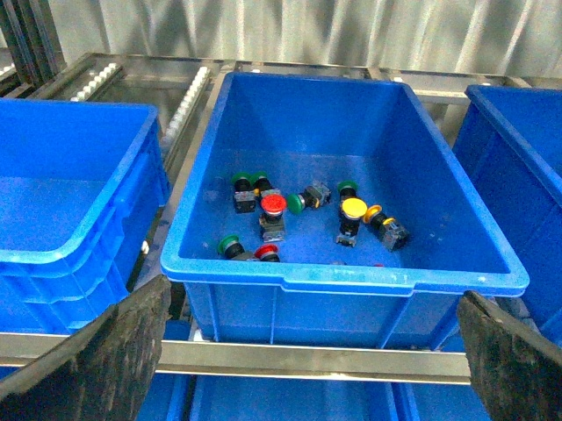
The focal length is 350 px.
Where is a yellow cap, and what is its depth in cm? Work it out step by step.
Position in the image: (354, 206)
Edge pixels: (346, 199), (362, 216)
Span in the image = √((362 - 346)² + (216 - 199)²) = 23 px
Actual span ≈ 3.8 cm
Distance = focal length · actual span / span in the image = 350 · 3.8 / 23 = 57.8 cm
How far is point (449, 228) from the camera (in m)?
0.461
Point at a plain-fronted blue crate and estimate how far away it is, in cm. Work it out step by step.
Position in the image: (258, 304)
Edge pixels: (179, 205), (492, 218)
Span in the image = √((492 - 179)² + (218 - 205)²) = 313 px
Actual span ≈ 35.6 cm
Distance = focal length · actual span / span in the image = 350 · 35.6 / 313 = 39.8 cm
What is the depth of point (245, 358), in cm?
42.6
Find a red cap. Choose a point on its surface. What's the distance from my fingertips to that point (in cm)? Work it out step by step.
Where the fingertips would meet: at (311, 289), depth ≈ 10.2 cm
Red cap: at (274, 203), depth ≈ 55.6 cm
Ahead = object depth - fingertip depth = 55.6 - 10.2 = 45.4 cm
Right of the fingertips ≈ -1.9 cm
Down from the fingertips ≈ -4.0 cm
Total distance = √(ahead² + right² + down²) = √(45.4² + (-1.9)² + (-4.0)²) = 45.6 cm
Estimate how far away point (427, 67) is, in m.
1.130
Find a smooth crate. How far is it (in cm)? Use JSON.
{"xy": [507, 146], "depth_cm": 55.1}
